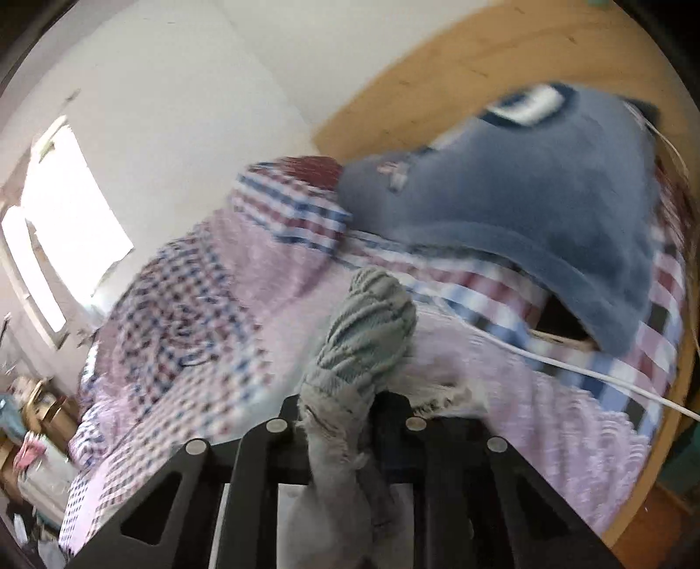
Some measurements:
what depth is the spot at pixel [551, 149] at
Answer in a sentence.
The distance from the camera to the spot at pixel [551, 149] is 14.7 centimeters.
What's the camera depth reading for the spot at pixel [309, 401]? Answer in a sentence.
The distance between the lens and the spot at pixel [309, 401] is 8.1 centimeters.
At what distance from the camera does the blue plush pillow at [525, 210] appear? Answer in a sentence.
Relative to the camera, the blue plush pillow at [525, 210] sits at a depth of 18.8 centimeters.
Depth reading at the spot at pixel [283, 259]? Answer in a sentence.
The z-distance from the camera to the spot at pixel [283, 259] is 67.1 centimeters.
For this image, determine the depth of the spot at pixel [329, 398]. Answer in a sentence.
The camera depth at the spot at pixel [329, 398] is 8.0 centimeters.
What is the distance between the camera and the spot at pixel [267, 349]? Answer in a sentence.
In camera coordinates, the spot at pixel [267, 349] has a depth of 50.3 centimeters.
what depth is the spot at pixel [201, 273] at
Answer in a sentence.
From where the picture was taken, the spot at pixel [201, 273] is about 84.9 centimeters away.
